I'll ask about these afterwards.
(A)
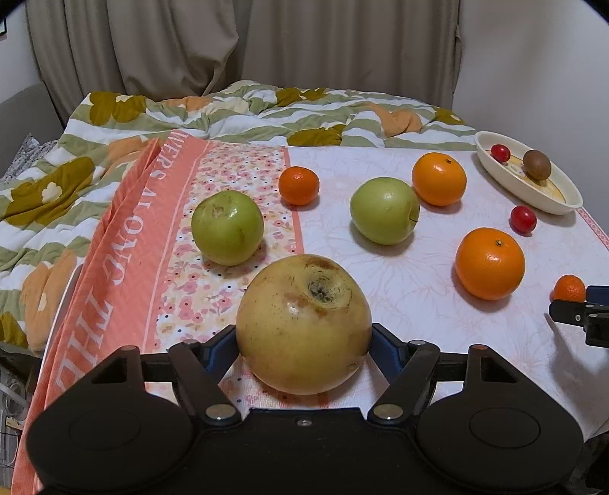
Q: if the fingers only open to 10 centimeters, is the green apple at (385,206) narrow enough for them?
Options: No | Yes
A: Yes
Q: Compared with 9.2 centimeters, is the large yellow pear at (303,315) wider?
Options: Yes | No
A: No
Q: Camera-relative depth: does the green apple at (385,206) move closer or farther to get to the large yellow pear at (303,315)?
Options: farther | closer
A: closer
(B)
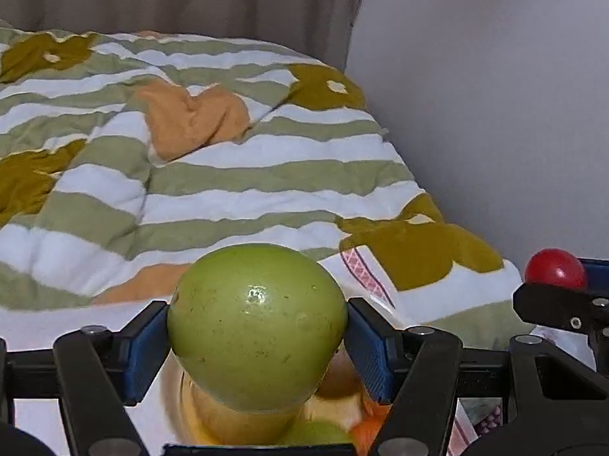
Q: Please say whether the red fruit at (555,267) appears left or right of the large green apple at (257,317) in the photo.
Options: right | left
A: right
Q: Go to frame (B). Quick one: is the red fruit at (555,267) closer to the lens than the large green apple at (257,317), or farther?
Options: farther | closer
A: farther
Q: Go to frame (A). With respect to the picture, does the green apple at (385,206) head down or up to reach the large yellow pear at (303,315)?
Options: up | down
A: down
